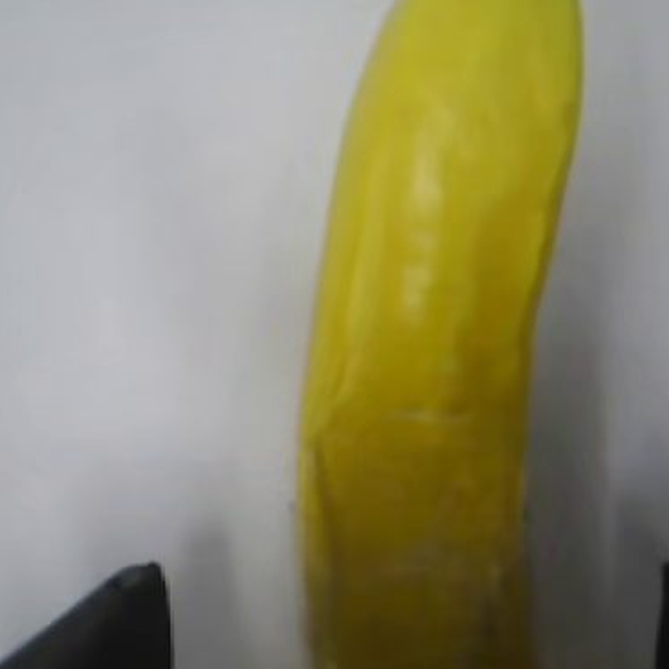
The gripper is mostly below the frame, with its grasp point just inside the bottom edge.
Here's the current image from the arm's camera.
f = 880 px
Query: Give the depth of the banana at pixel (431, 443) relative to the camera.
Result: 11.8 cm.
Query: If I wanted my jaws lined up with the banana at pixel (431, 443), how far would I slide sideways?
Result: Right: 0.2 cm.
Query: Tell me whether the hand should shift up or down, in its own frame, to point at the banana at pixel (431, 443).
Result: Up.
